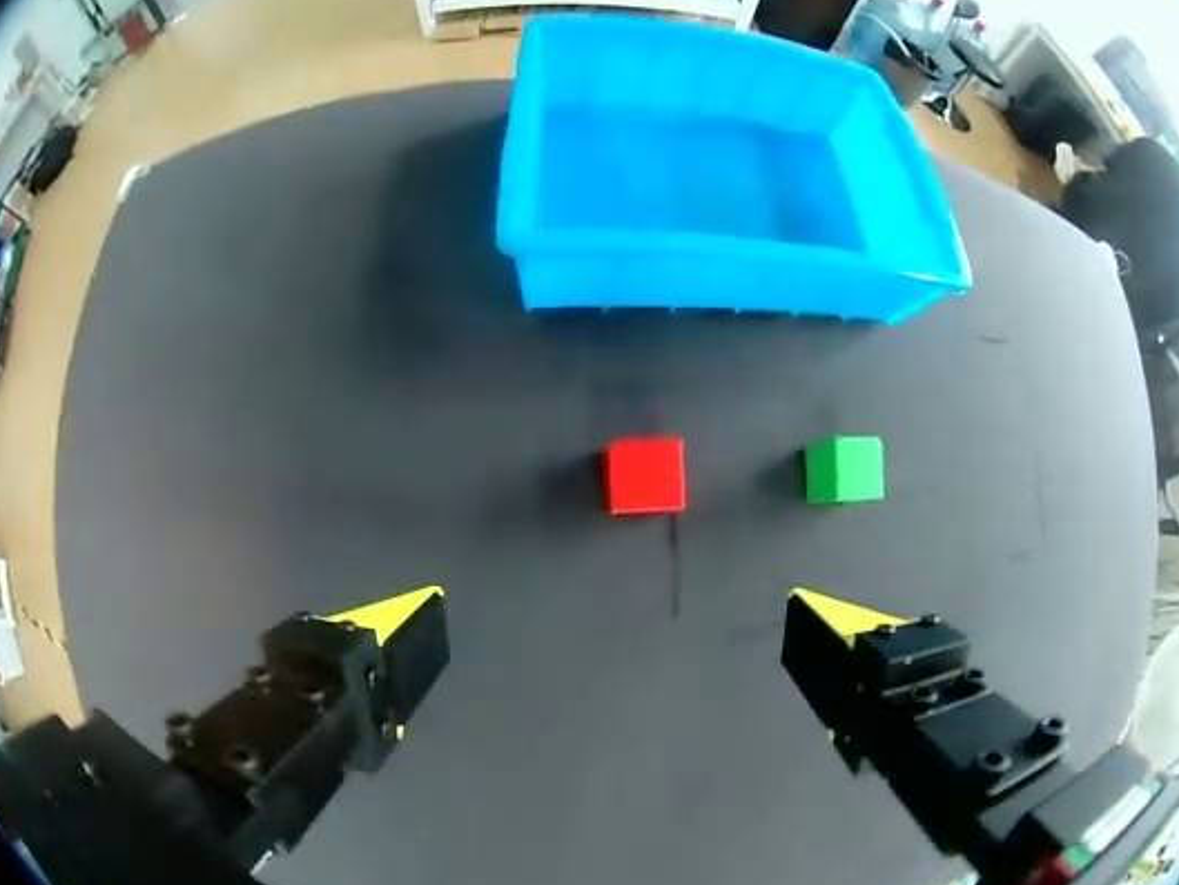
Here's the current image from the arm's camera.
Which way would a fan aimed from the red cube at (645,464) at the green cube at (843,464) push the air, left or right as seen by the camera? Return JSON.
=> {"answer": "right"}
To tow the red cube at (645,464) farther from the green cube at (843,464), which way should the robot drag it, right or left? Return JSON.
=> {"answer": "left"}
